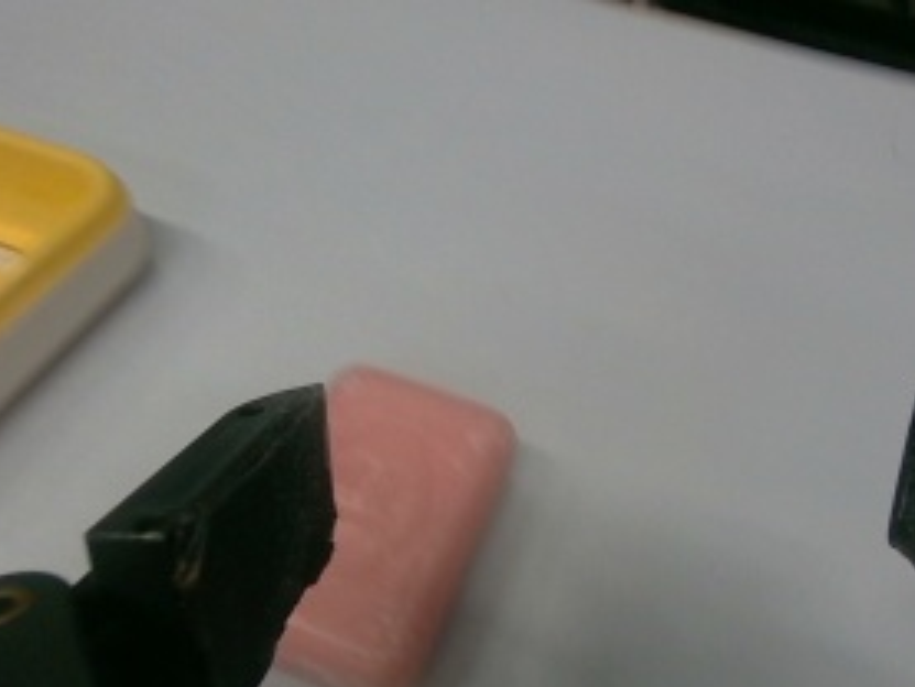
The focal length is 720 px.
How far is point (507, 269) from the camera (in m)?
0.26
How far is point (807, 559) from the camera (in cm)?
20.5
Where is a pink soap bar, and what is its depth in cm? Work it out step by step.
Pixel: (421, 444)
Endpoints: (329, 684), (431, 391)
Size in the image = sqrt((431 - 329)^2 + (684 - 391)^2) = 310 px
True size ≈ 7.5 cm
Distance from the camera = focal length * true size / size in the image = 720 * 7.5 / 310 = 17.4 cm
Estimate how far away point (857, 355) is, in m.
0.26
